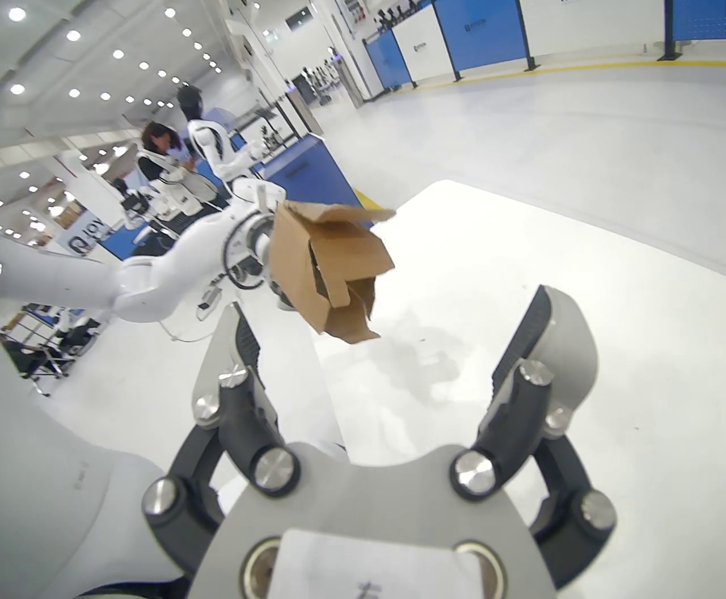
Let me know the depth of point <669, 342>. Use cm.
33.4

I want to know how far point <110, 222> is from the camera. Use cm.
495.2

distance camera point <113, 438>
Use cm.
214.3

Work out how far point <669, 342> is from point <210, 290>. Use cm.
370.8

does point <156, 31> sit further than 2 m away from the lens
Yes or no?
yes

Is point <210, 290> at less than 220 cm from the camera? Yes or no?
no

